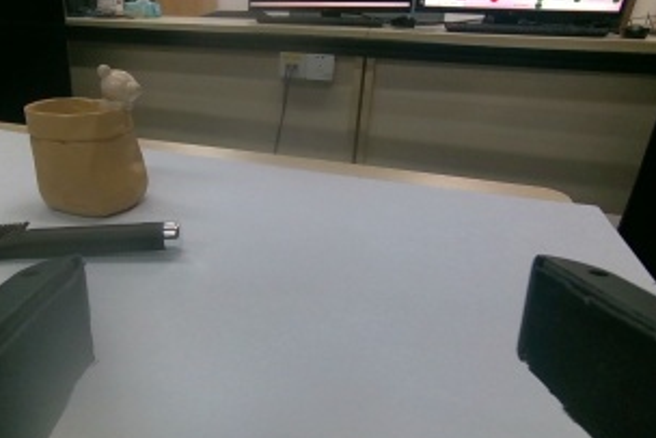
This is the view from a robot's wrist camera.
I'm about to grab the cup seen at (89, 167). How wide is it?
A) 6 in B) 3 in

B

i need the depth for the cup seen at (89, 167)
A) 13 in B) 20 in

A

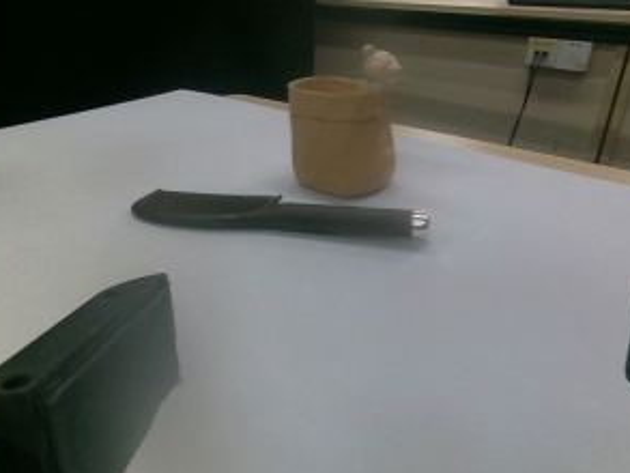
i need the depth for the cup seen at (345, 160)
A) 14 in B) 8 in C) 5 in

A

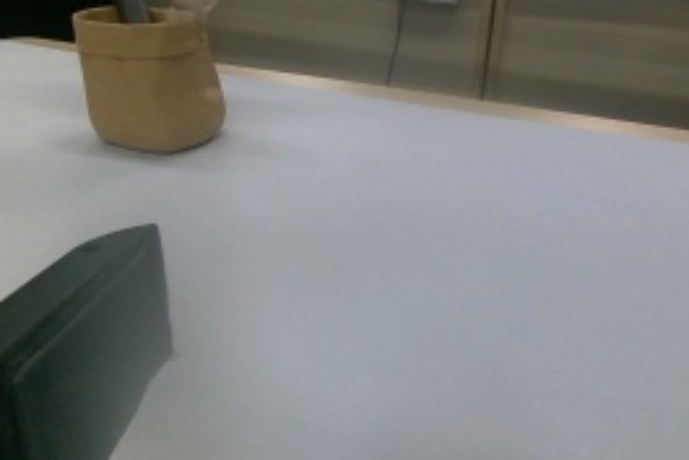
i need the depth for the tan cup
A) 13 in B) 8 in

A

